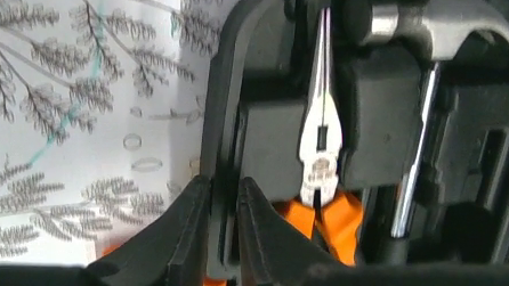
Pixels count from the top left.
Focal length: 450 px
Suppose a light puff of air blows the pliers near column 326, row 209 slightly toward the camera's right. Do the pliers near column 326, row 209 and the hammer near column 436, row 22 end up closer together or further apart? closer together
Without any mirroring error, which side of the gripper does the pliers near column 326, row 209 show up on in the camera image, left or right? right
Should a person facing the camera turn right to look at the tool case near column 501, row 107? no
